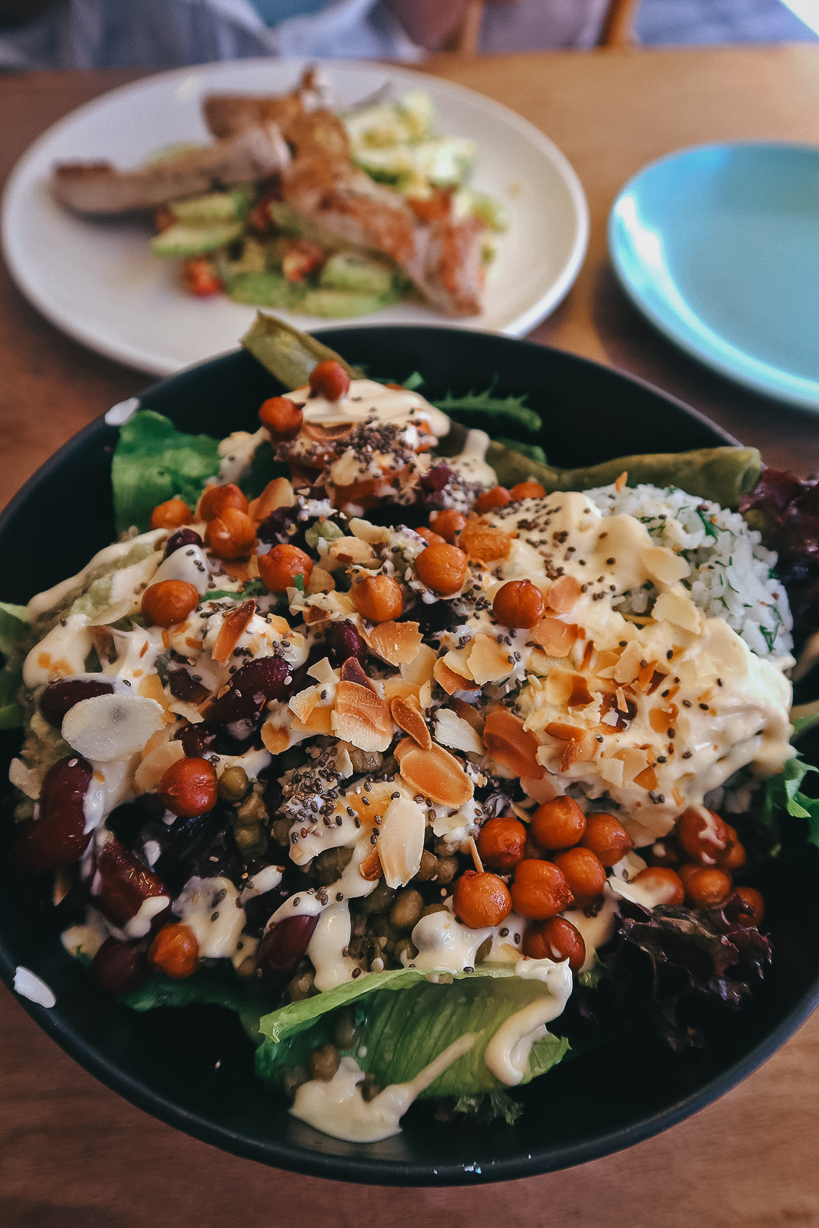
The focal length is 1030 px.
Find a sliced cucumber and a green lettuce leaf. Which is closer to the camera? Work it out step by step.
Sliced cucumber: pixel (342, 303), depth ≈ 28.9 cm
Green lettuce leaf: pixel (411, 1025), depth ≈ 16.6 cm
Compare the depths: 16.6 < 28.9
Closer to the camera: green lettuce leaf
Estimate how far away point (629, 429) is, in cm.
21.7
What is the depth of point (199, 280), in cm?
28.9
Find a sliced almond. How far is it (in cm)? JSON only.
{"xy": [112, 726], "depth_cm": 16.9}
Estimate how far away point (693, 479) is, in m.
0.206
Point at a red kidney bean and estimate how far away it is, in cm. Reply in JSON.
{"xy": [56, 818], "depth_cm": 16.4}
